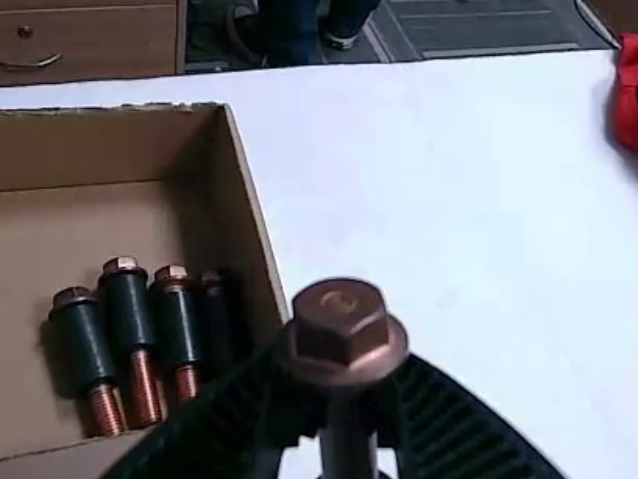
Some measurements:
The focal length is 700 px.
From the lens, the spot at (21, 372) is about 30.2 cm away.
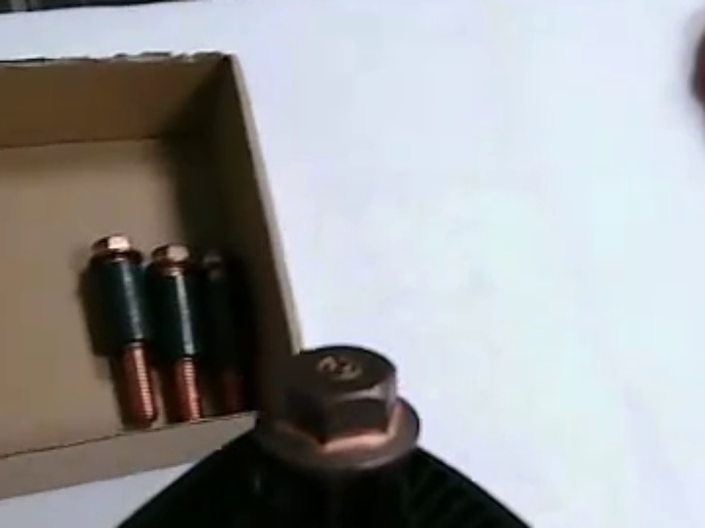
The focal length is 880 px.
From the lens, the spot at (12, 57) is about 43.9 cm away.
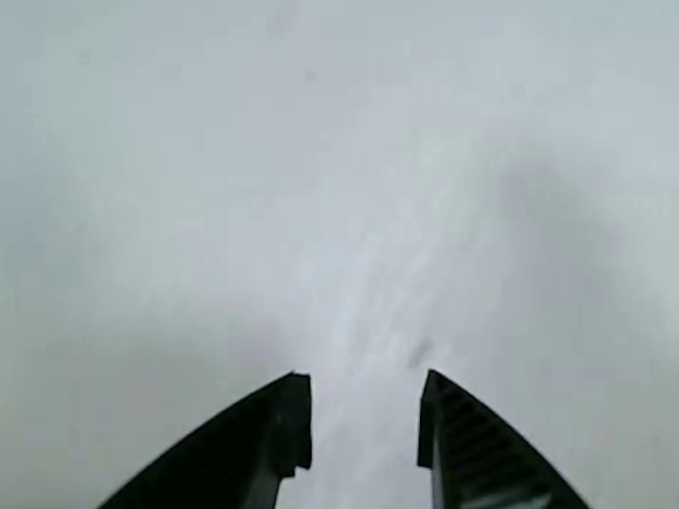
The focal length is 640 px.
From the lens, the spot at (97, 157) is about 23.7 cm away.
